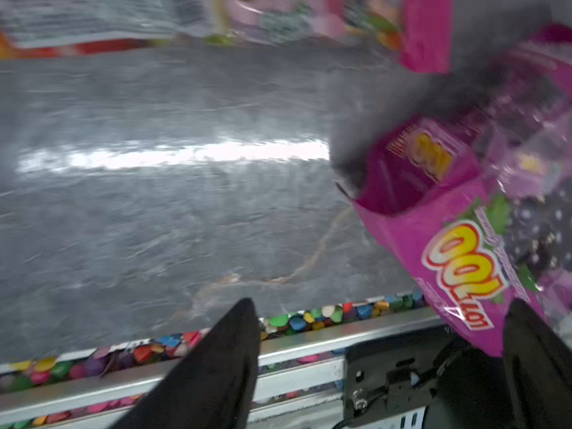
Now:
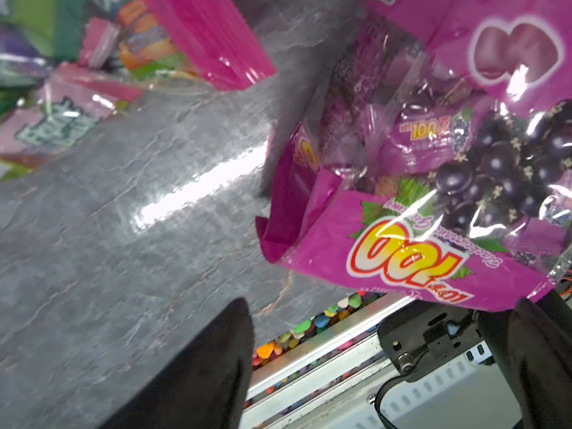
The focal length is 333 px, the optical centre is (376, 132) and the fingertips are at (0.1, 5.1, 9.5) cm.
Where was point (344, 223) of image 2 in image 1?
[449, 209]
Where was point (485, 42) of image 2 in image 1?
out of view
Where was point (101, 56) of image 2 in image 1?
out of view
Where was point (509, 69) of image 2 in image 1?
out of view
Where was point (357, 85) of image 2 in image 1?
[491, 110]
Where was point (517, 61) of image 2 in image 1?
out of view
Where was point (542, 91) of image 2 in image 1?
out of view
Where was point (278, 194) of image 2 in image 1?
[371, 170]
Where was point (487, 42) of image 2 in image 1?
out of view
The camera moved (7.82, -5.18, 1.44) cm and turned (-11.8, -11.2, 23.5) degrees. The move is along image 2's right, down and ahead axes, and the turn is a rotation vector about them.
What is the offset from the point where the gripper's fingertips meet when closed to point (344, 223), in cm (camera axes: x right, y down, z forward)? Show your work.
Match in image 1: (449, 209)
Lens distortion: small
Corrected for the turn = (449, 209) rotated by (11.8, 11.2, -23.5) degrees = (530, 93)
Shift in x = 530 - 344 = 186 px
Pixels from centre = 530 - 376 = 154 px
Depth = (focal length * move right - pixels from centre * move ahead) / shift = (333 * 7.82 - 154 * 1.44) / 186 = (2604.06 - 221.76) / 186 = 2382.3 / 186 = 12.8 cm
Right of the camera: about -1.3 cm
Down from the camera: about 3.3 cm
Offset = (right, down, depth) - fingertips = (-1.3, 3.3, 12.8) - (0.1, 5.1, 9.5) = (-1.4, -1.8, 3.3) cm
Between the fingers? no
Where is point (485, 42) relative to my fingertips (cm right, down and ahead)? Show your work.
Match in image 1: out of view, so can't triangulate
Depth: about 10.1 cm
Right of the camera: about 3.3 cm
Down from the camera: about -2.5 cm
Offset = (right, down, depth) - fingertips = (3.3, -2.5, 10.1) - (0.1, 5.1, 9.5) = (3.2, -7.6, 0.6) cm
Between the fingers? no
